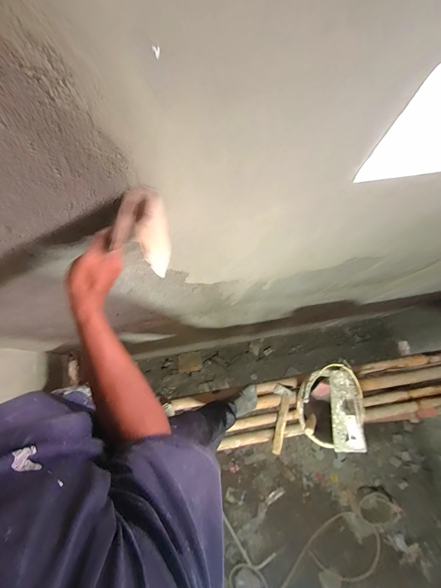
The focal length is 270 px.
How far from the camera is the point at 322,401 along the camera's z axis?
110.7cm

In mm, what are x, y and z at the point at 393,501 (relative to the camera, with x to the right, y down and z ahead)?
(1174, 1408, 1846)

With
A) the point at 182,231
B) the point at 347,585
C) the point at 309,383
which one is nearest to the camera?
the point at 182,231

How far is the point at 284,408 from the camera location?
114.3 centimetres

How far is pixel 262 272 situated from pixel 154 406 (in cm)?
52.2

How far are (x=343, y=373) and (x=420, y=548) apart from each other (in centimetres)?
185.2

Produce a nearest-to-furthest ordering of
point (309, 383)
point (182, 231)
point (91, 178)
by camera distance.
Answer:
point (91, 178) → point (182, 231) → point (309, 383)

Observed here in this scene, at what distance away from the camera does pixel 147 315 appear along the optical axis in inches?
40.85

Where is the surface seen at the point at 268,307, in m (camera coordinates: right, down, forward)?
(0.225, 0.064, 1.271)

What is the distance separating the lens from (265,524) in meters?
2.078

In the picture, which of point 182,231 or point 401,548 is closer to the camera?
point 182,231

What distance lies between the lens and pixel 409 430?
2150 millimetres

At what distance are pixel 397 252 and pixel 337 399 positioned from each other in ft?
1.815

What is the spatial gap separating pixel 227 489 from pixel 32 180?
2.504 metres

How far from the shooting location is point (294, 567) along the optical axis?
196.5 cm

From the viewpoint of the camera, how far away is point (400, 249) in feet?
2.670

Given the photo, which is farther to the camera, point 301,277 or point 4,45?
point 301,277

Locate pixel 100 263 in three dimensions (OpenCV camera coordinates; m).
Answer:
(-0.168, -0.043, 0.383)

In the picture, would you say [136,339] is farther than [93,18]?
Yes

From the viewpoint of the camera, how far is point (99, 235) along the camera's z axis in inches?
15.22

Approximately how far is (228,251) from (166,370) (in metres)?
2.044

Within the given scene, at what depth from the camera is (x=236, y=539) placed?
6.771 feet

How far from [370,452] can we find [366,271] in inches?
77.38
